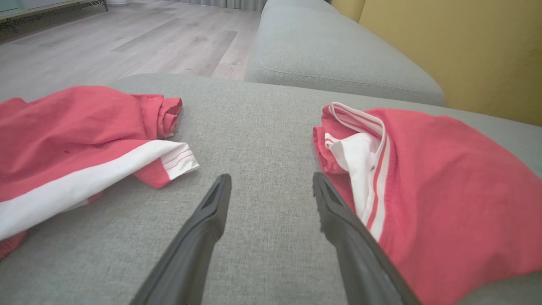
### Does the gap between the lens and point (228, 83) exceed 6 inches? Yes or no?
yes

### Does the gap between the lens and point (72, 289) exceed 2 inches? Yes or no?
yes

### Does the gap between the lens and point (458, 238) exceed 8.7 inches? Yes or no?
no

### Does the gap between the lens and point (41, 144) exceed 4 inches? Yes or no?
yes

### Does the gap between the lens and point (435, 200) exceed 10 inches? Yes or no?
no

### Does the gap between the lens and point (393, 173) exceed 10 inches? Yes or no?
no

